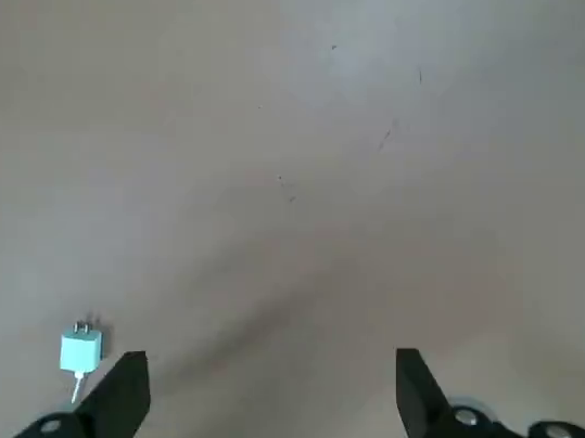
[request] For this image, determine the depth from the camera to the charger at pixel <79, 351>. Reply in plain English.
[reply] Looking through the camera, the charger at pixel <79, 351> is about 51 centimeters away.
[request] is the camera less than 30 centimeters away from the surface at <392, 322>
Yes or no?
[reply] no
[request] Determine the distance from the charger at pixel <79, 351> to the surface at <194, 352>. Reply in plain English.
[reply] The distance separating the charger at pixel <79, 351> and the surface at <194, 352> is roughly 14 centimeters.
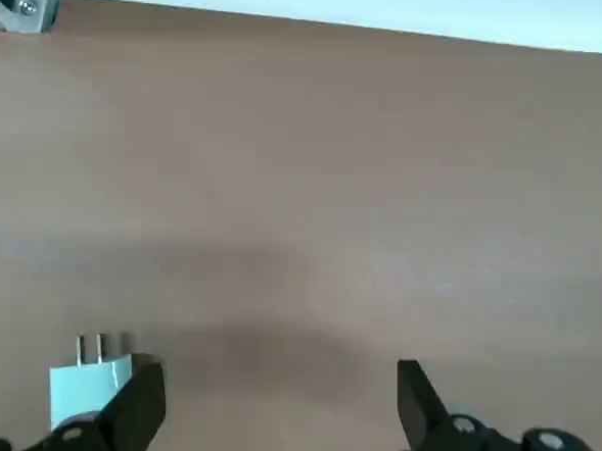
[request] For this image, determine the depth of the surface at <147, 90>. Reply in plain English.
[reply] Looking through the camera, the surface at <147, 90> is about 28 centimeters away.
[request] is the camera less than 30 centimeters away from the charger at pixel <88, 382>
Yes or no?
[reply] yes
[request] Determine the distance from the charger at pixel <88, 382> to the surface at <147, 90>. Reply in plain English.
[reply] The distance separating the charger at pixel <88, 382> and the surface at <147, 90> is roughly 19 centimeters.
